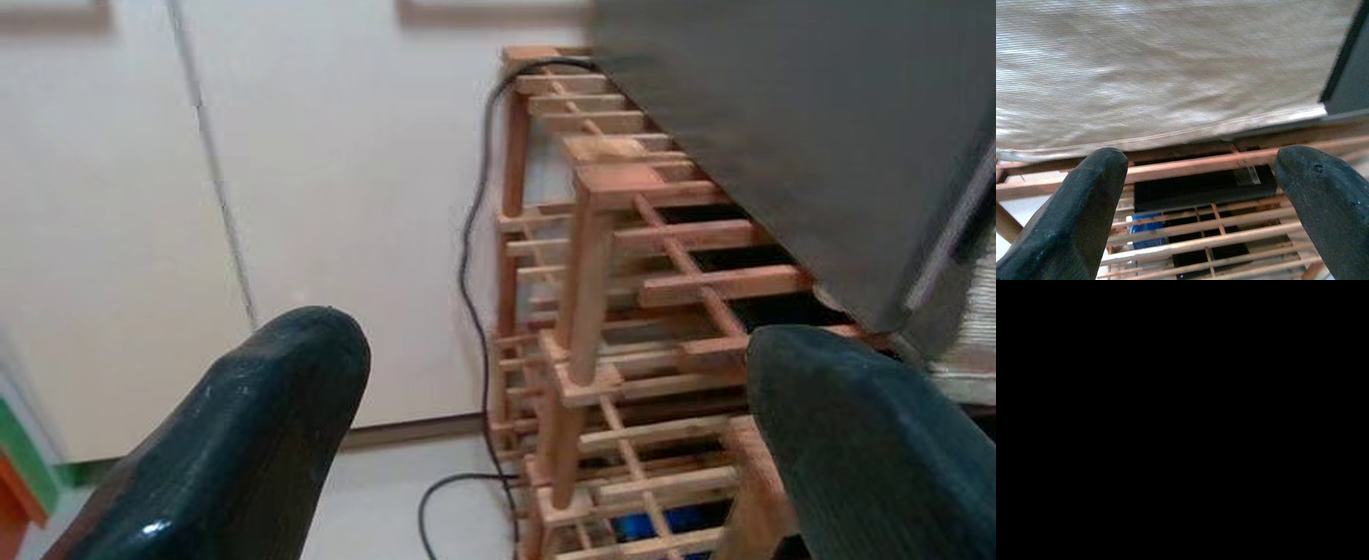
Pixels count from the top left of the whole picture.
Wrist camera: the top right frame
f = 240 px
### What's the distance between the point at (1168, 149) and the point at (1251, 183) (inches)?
10.0 in

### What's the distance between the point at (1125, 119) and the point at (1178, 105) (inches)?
2.0 in

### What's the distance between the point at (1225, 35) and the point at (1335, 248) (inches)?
6.3 in

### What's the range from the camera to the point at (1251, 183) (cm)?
45.4 cm

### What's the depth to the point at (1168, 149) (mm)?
261 mm

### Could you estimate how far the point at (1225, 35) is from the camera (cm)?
18.2 cm

